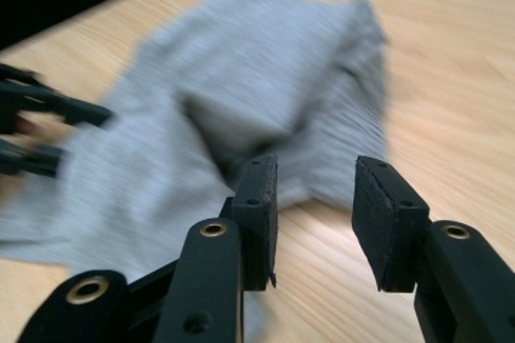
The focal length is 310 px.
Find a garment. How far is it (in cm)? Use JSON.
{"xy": [225, 122], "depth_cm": 19.7}
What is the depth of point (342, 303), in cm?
16.2
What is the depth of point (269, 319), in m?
0.162
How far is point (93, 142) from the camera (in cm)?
22.1
